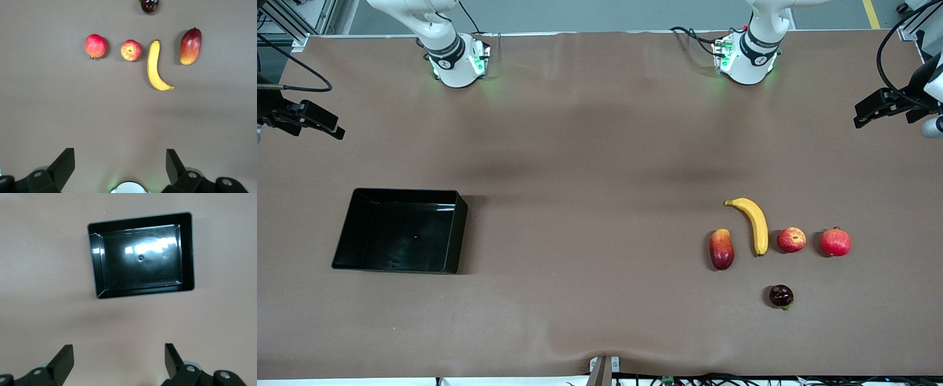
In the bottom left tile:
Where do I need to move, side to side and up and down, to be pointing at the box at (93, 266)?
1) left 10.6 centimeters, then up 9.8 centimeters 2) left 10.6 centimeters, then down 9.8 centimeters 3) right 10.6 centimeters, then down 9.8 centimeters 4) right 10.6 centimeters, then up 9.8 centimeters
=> 1
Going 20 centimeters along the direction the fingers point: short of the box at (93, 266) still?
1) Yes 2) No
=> 1
